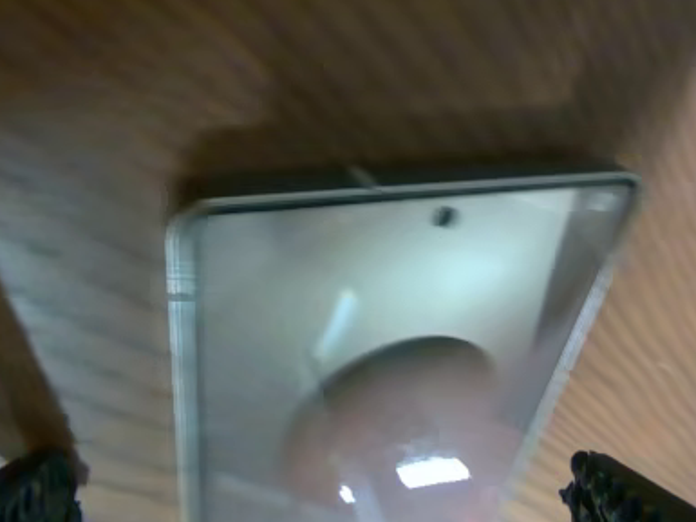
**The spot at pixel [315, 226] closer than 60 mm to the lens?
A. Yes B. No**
B

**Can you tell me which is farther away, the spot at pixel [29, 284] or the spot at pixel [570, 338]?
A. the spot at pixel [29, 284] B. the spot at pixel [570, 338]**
B

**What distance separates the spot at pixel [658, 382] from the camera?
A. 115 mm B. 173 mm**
B

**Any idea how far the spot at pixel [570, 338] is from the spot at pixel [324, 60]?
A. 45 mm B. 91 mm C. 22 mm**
B

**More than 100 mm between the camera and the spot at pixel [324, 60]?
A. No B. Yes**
A

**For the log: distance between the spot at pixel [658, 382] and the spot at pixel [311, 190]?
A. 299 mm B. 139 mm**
B

